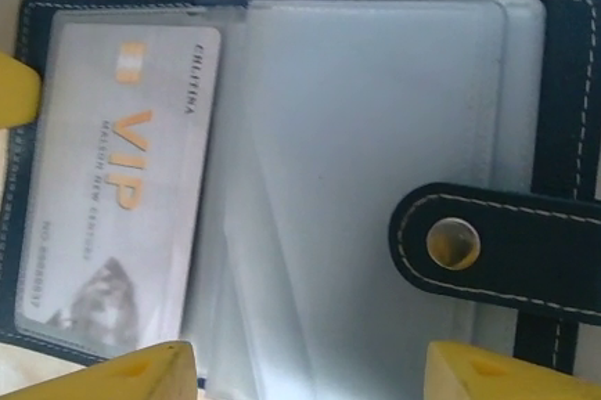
Which word, left or right, makes 'the white VIP credit card at (121, 219) is not to the ___ of the gripper' true from the camera's view?
Right

If an object sitting exactly at the photo's centre swapped places with the white VIP credit card at (121, 219), which way would that object move, left or right?
Left

